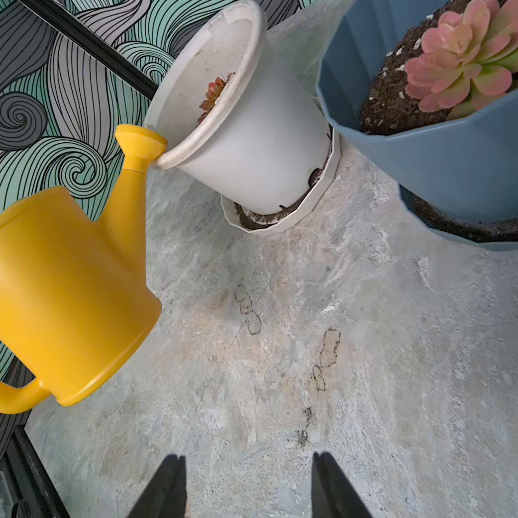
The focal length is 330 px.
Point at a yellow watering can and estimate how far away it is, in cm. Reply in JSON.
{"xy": [46, 272], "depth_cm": 22.4}
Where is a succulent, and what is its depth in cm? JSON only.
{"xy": [484, 44], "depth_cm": 16.3}
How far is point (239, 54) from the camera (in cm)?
31.1
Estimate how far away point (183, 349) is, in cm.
38.7
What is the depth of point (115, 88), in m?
0.76
